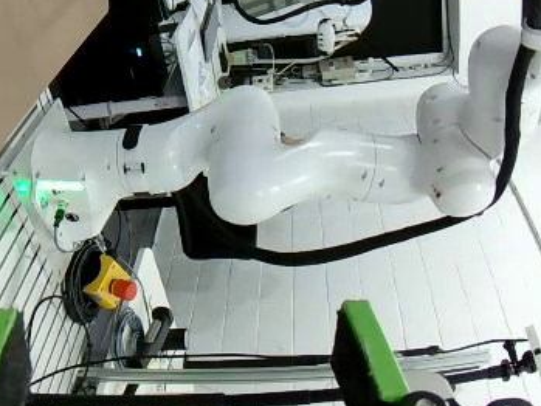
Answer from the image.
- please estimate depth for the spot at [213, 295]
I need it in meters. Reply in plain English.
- The z-distance from the camera to the spot at [213, 295] is 3.463 m.
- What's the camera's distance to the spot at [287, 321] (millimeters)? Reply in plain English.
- From the lens, the spot at [287, 321] is about 3244 mm away.
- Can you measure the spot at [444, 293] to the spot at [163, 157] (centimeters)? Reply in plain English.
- The actual distance between the spot at [444, 293] and the spot at [163, 157] is close to 273.0 cm.
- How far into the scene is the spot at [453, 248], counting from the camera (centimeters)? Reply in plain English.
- Measured from the camera, the spot at [453, 248] is 345.7 cm away.
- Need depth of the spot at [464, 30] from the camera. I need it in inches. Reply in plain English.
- Measured from the camera, the spot at [464, 30] is 179.9 in away.
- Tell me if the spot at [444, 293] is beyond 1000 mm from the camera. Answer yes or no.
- Yes
